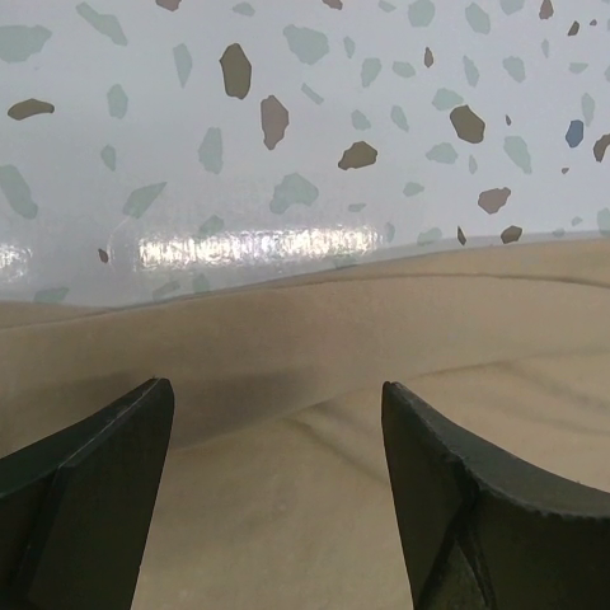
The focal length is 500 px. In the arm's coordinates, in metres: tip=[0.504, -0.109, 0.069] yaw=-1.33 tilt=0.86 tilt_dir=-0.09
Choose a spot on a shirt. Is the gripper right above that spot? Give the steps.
Shirt: at (270, 357)
Going straight down, the gripper lands at: (239, 368)
Error right in the image: about 0.012 m
Error up in the image: about 0.004 m
Image right, in the arm's axes = (cos(yaw), sin(yaw)) = (cos(-1.33), sin(-1.33)) = (0.238, -0.971)
Image up, in the arm's axes = (-sin(yaw), cos(yaw)) = (0.971, 0.238)
Move = error right * image right + error up * image up = 0.012 * (0.238, -0.971) + 0.004 * (0.971, 0.238) = (0.007, -0.011) m
New position = tip + move = (0.504, -0.109) + (0.007, -0.011) = (0.511, -0.120) m
Length of the move = sqrt(0.007^2 + (-0.011)^2) = 0.013 m
Lined up (within 0.02 m)? 0.013 < 0.02, so yes
